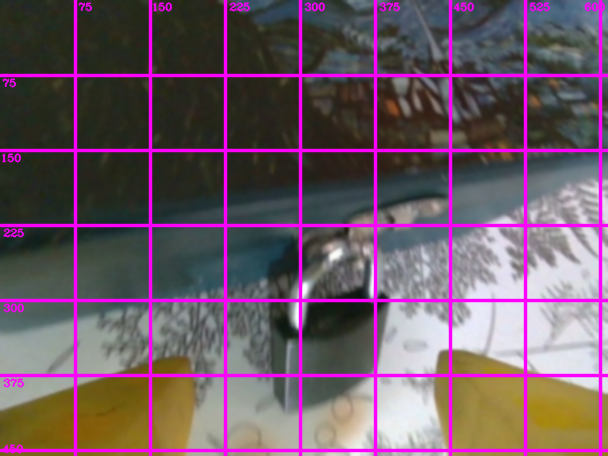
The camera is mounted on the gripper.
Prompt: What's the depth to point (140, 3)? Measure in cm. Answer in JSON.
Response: {"estimate_cm": 6.2}

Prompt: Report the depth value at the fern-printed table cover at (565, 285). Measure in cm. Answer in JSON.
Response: {"estimate_cm": 17.6}

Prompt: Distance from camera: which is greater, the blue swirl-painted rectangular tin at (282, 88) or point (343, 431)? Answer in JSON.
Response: {"estimate": "point (343, 431)"}

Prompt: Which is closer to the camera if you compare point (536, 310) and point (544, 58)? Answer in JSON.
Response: {"estimate": "point (544, 58)"}

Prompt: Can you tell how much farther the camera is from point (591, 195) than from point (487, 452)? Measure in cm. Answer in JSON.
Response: {"estimate_cm": 13.1}

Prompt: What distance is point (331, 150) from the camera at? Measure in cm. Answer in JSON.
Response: {"estimate_cm": 6.5}

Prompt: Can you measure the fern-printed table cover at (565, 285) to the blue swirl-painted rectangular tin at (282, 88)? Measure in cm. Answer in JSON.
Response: {"estimate_cm": 16.4}

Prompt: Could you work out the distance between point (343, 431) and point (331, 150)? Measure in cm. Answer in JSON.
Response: {"estimate_cm": 9.4}

